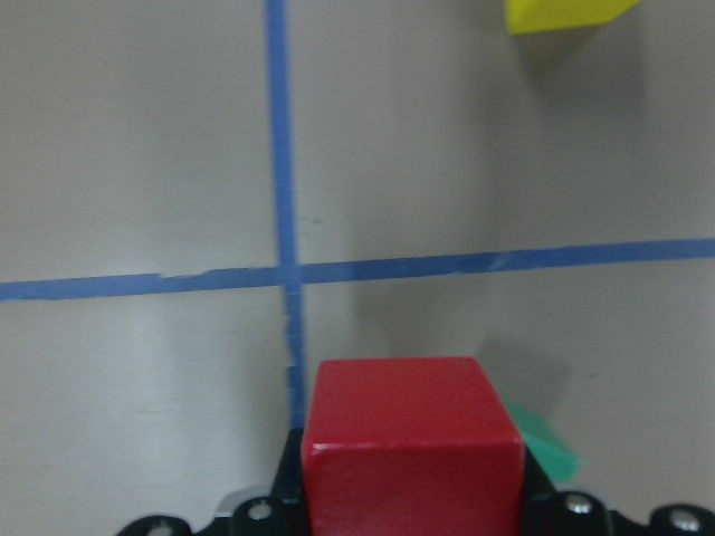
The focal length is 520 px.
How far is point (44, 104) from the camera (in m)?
0.244
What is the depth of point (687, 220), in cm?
25.9
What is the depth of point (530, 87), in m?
0.249
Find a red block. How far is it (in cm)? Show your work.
Location: (413, 446)
Edge pixels: (303, 446), (523, 446)
Size in the image = 523 - 303 = 220 px
Actual size ≈ 5.0 cm
Distance from the camera = focal length × actual size / size in the image = 520 × 5.0 / 220 = 11.8 cm
